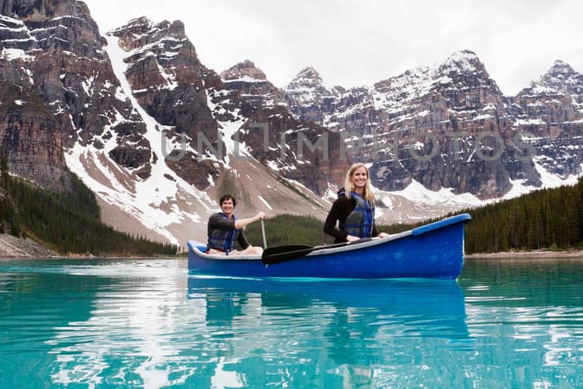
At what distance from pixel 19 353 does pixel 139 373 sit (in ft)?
7.61

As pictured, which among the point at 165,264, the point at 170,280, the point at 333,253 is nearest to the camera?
the point at 333,253

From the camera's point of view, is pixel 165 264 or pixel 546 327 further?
pixel 165 264

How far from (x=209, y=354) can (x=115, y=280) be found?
23.8 metres

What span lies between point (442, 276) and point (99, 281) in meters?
16.8

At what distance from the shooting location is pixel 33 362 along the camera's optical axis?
25.6 feet

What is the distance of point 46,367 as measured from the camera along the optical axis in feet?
24.4

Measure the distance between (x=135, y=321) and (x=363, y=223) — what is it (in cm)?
800

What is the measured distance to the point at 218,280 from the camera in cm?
2355

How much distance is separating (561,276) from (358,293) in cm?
1483

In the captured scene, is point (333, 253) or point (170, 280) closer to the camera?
point (333, 253)

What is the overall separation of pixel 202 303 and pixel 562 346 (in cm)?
1002

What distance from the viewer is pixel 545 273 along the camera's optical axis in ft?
99.7

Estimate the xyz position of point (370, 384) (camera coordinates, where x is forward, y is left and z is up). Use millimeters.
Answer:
(6152, -774, -1791)

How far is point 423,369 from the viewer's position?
6641 mm

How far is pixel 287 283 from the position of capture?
66.8 ft

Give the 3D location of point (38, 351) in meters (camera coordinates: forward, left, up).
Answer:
(8.65, 3.20, -1.98)

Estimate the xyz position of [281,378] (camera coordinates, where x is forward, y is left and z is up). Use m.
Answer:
(6.59, 0.07, -1.84)

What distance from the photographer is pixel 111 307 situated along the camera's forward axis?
15795 millimetres

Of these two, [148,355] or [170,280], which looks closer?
[148,355]

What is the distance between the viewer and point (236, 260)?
849 inches

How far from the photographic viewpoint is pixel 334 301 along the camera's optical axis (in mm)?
15562

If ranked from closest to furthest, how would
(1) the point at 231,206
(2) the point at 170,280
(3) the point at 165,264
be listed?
(1) the point at 231,206 → (2) the point at 170,280 → (3) the point at 165,264
